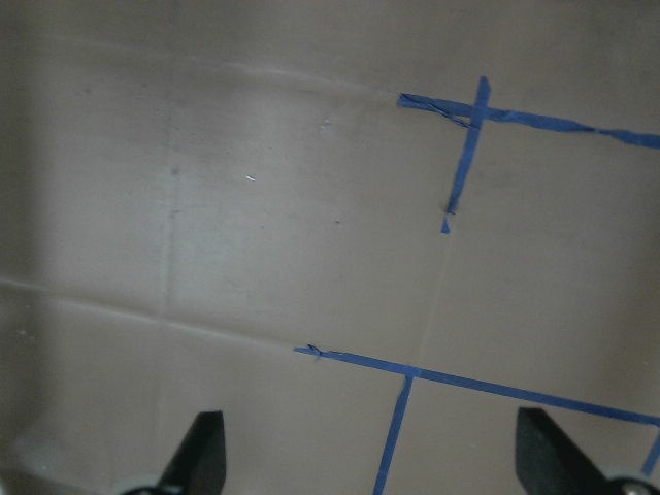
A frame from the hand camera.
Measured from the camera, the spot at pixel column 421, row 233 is 41.5 cm away.
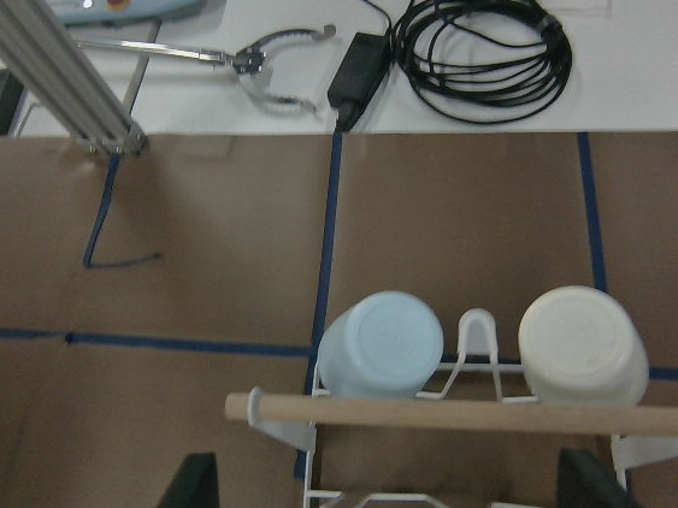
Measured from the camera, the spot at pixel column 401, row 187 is 53.5 cm away.
